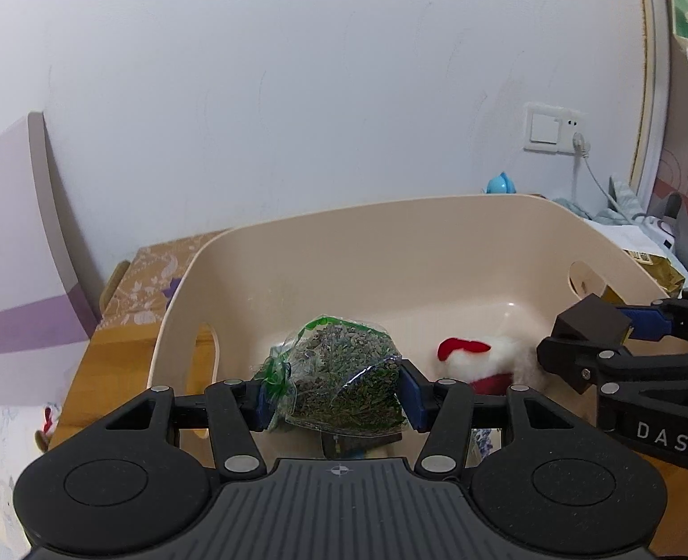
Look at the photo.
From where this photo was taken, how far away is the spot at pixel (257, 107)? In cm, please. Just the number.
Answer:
40.7
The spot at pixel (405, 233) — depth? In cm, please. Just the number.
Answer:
26.5
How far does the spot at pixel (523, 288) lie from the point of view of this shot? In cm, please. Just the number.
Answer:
29.6
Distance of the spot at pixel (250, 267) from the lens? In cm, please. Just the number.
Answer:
25.2
